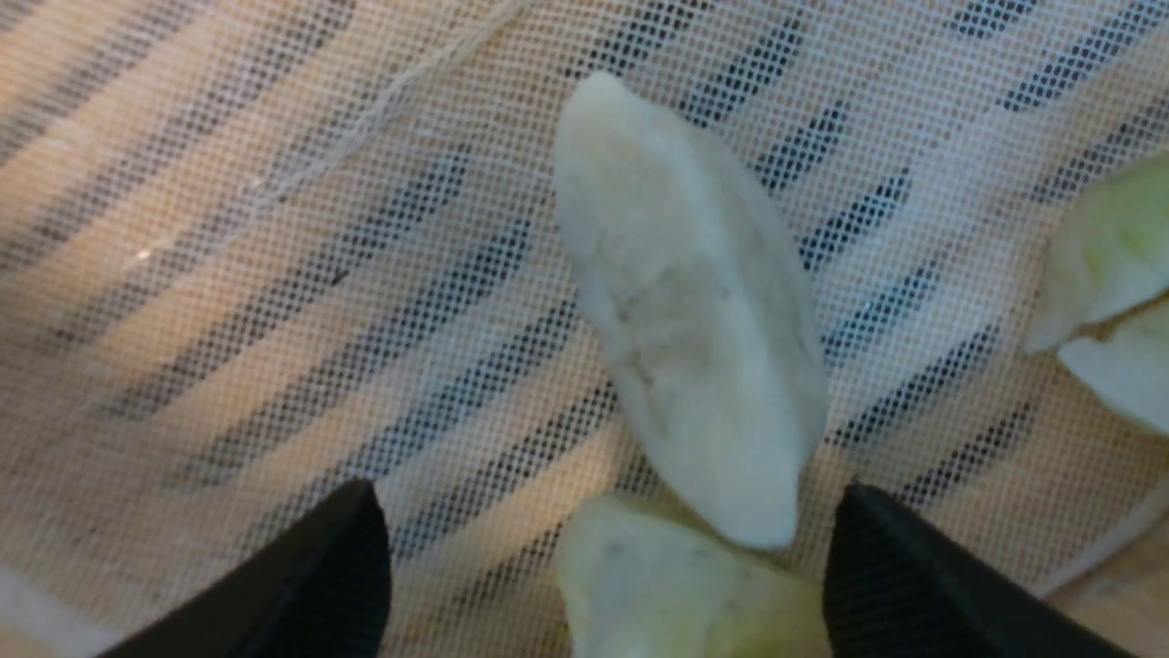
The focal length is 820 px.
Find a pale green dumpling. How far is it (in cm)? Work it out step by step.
Pixel: (1106, 268)
Opposite edges: (1074, 205), (1125, 311)
Size in pixels = sqrt((1125 - 1074)^2 + (311 - 205)^2) = 118 px
Actual size: about 1.8 cm
Distance = focal length * actual size / size in pixels = 820 * 1.8 / 118 = 12.5 cm
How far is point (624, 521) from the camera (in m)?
0.122
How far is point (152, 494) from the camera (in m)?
0.130
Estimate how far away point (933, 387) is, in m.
0.128
